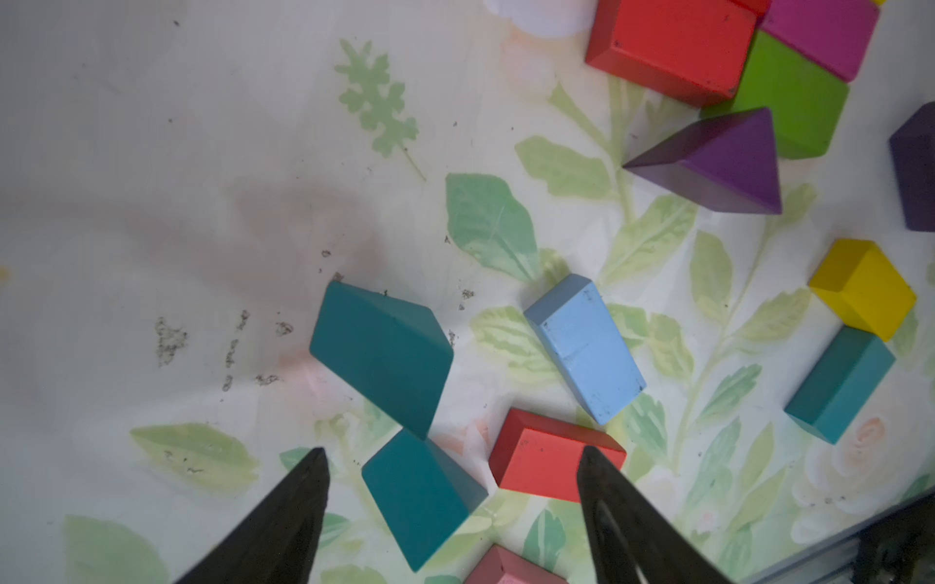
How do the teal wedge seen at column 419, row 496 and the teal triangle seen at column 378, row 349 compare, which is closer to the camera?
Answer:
teal triangle
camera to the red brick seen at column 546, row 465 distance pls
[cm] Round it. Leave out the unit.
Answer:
15
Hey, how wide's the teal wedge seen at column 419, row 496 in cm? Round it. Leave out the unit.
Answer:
4
